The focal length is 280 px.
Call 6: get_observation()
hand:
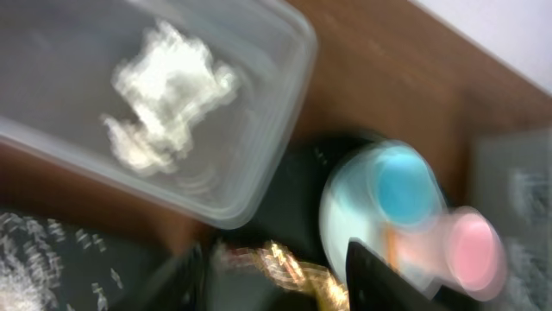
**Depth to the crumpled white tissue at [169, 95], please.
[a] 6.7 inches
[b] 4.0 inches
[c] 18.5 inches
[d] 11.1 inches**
d

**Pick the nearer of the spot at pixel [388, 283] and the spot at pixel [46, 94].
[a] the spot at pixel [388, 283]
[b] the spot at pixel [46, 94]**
a

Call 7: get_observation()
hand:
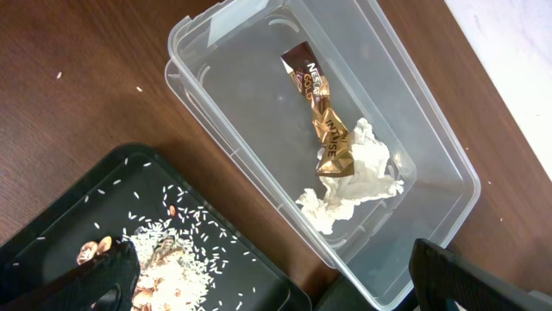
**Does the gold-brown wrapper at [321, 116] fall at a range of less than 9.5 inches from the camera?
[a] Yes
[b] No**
b

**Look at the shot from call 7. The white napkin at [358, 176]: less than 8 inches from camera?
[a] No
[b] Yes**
a

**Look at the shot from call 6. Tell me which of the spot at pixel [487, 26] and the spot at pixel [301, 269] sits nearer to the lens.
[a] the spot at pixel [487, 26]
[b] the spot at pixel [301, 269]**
b

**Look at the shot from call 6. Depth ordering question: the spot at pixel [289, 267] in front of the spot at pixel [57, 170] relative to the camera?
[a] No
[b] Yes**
a

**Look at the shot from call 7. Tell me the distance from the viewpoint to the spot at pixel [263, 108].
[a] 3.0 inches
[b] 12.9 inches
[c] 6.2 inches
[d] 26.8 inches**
b

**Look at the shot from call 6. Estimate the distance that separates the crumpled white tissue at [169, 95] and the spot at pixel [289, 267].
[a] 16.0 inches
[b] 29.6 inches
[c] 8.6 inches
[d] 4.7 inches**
c

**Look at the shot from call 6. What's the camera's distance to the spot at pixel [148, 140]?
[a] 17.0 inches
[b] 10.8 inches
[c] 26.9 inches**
b

